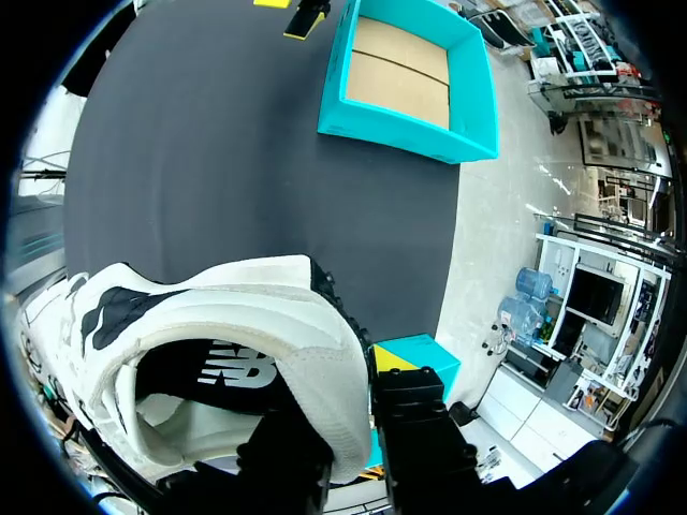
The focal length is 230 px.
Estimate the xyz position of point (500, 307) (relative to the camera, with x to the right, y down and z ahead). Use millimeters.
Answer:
(1415, 429, 1898)

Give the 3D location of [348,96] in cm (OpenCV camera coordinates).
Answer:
(-1.9, -31.2, 33.3)

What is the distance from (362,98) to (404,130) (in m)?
0.135

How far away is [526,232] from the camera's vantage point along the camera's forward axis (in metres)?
1.824

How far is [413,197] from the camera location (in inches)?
17.11

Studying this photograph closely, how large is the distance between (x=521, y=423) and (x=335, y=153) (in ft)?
10.480

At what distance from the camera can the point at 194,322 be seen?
67mm

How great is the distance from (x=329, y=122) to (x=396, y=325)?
0.430m

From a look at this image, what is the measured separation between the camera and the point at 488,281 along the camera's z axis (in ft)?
5.707

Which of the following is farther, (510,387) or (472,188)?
(510,387)

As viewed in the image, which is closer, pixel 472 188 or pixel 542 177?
pixel 472 188

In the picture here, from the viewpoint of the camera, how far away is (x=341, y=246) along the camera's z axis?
1.337ft

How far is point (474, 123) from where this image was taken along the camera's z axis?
34.7cm

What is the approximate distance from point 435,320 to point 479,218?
1.328 meters

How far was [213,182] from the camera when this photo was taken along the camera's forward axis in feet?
0.987

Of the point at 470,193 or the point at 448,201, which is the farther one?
the point at 470,193

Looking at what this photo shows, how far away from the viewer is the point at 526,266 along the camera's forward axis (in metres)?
1.952

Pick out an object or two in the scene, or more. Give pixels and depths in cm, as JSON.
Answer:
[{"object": "shoe", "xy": [214, 323], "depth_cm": 6.9}]
